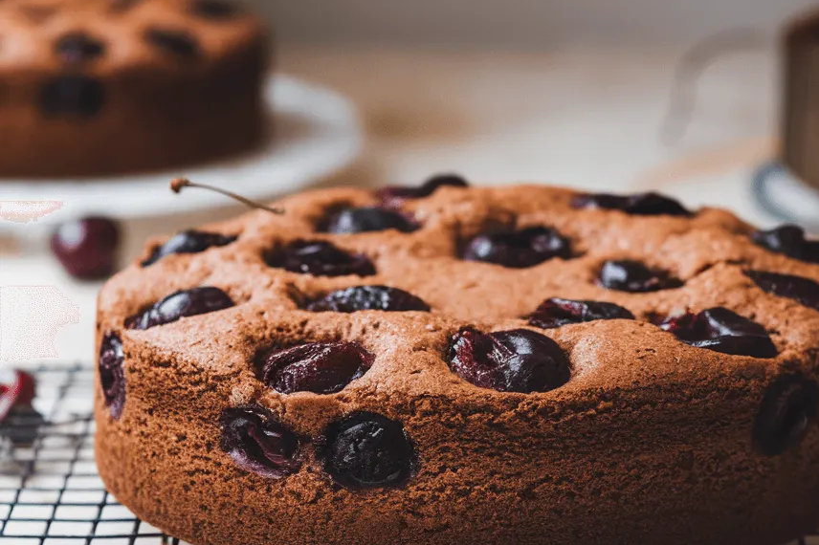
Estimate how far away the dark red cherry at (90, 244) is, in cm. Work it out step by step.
Endpoints: (49, 244), (120, 244)
Actual size ~ 2.5 cm
Apparent size = 120 - 49 = 71 px
Focal length ~ 2710 px
Distance = focal length * actual size / apparent size = 2710 * 2.5 / 71 = 95.4 cm
